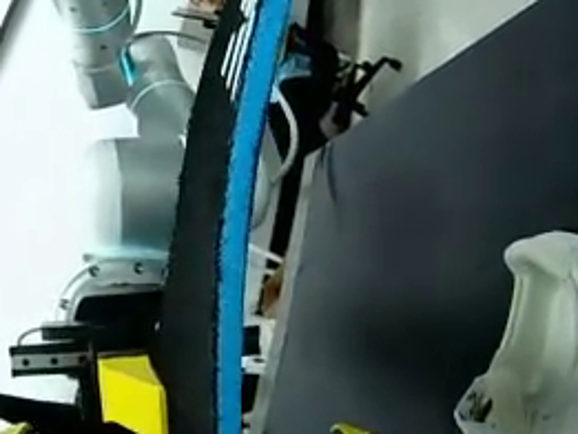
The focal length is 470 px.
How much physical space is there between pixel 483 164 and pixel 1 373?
3.162 meters

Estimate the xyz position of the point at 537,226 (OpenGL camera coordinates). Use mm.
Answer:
(245, -5, -412)

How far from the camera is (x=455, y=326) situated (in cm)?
49.1

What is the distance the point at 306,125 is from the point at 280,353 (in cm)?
165.9

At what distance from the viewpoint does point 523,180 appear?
444mm

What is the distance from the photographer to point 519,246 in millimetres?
293

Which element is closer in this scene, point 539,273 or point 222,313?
point 222,313

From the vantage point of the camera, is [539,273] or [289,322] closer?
[539,273]

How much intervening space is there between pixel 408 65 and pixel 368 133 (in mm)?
1657

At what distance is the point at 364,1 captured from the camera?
2.960 m

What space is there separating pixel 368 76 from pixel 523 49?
2.089 m

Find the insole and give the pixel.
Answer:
(220, 220)

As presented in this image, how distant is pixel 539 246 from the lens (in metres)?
0.284

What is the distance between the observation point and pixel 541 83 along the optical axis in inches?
17.23

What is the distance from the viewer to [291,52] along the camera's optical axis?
2.219 metres

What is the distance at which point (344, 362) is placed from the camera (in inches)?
27.54

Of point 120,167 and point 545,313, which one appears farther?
point 120,167

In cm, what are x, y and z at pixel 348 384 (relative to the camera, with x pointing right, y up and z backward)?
(9.7, -24.5, -66.7)
